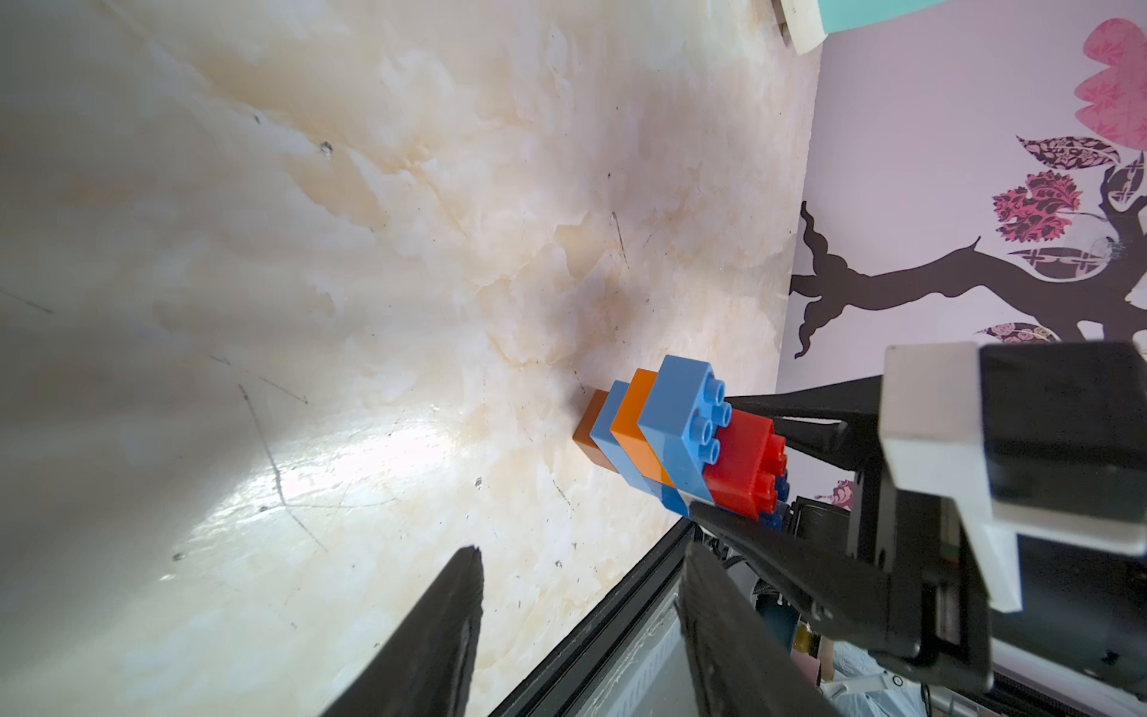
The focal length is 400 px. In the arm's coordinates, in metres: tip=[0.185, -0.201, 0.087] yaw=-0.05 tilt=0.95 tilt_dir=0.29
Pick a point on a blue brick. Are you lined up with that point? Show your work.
Blue brick: at (687, 411)
Spot straight below the gripper: (408, 475)
Error right in the picture ~ 0.067 m
Error up in the picture ~ 0.017 m
Picture right, in the arm's axes = (cos(yaw), sin(yaw)) = (cos(-0.05), sin(-0.05)) = (0.999, -0.050)
Picture up, in the arm's axes = (-sin(yaw), cos(yaw)) = (0.050, 0.999)
Move = error right * picture right + error up * picture up = 0.067 * (0.999, -0.050) + 0.017 * (0.050, 0.999) = (0.068, 0.014) m
Goal = tip + move = (0.185, -0.201) + (0.068, 0.014) = (0.253, -0.187) m
Length of the move = sqrt(0.068**2 + 0.014**2) = 0.069 m
Lined up (within 0.02 m)? 0.069 >= 0.02, so no
